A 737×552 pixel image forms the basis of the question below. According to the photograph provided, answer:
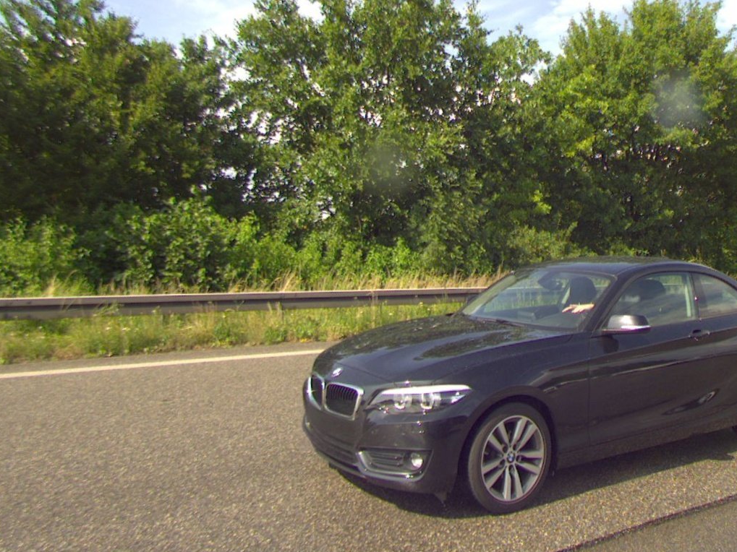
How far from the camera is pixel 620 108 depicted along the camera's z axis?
2066 centimetres

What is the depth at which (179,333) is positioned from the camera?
1158 centimetres

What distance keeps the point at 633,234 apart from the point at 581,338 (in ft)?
69.1

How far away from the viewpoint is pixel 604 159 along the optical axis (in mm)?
23096

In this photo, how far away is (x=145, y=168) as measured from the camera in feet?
59.4

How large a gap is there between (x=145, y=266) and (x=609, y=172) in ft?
49.4

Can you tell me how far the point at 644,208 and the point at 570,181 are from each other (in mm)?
2899

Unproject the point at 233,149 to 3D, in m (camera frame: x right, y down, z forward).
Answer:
(-3.45, -3.18, 19.26)

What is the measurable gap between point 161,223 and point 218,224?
162cm

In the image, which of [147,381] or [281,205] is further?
[281,205]

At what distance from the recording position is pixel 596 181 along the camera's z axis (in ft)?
73.0

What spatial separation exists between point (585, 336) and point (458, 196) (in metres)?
14.3

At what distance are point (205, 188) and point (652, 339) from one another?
15571 mm

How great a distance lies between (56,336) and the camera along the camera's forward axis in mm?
10855

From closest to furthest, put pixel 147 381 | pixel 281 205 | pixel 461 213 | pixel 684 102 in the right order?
pixel 147 381 → pixel 461 213 → pixel 281 205 → pixel 684 102

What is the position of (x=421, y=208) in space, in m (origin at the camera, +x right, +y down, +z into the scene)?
(1.33, -1.62, 17.80)

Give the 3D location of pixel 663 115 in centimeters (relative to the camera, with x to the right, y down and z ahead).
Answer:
(972, -511, 2250)

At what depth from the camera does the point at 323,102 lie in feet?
61.8

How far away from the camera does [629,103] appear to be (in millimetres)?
20542

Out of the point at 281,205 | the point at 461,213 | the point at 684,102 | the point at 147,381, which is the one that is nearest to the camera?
the point at 147,381

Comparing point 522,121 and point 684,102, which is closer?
point 684,102

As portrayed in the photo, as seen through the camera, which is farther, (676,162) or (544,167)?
(676,162)

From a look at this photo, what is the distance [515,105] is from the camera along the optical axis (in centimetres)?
2167
